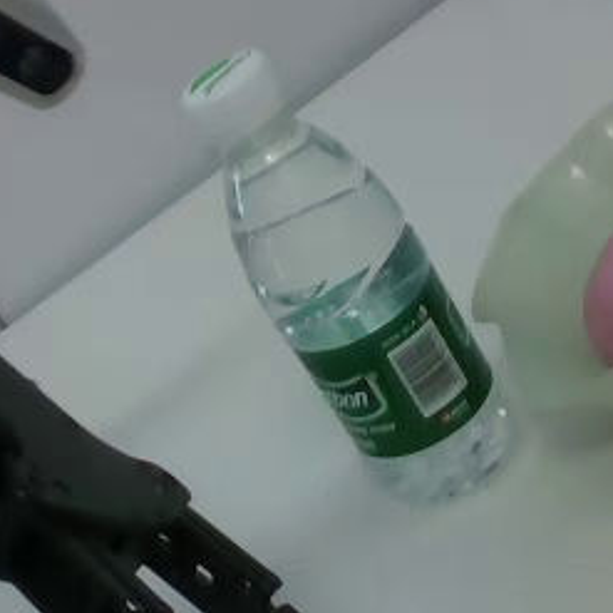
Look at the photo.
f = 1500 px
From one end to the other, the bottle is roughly 179 mm.
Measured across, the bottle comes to 59 mm.
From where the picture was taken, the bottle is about 514 mm away.
